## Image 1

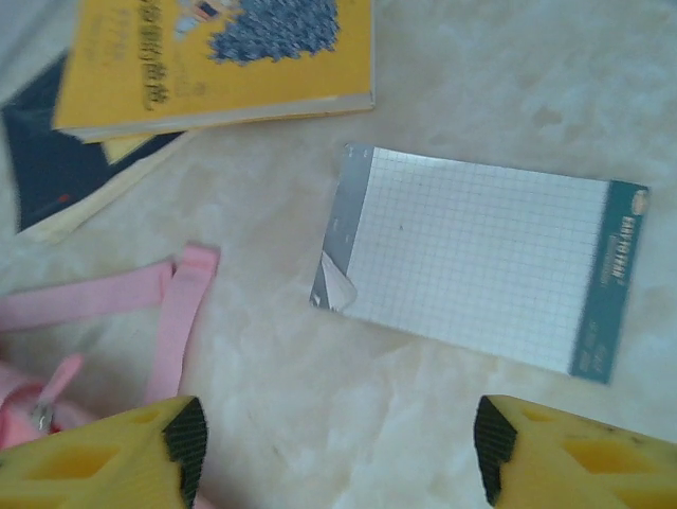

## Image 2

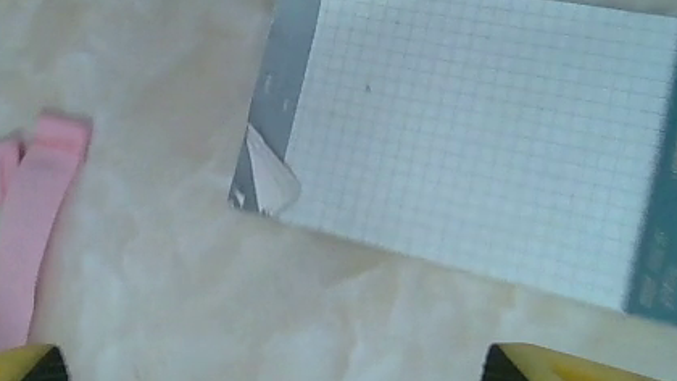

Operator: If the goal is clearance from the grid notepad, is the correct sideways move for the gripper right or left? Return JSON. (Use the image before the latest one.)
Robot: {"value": "left"}
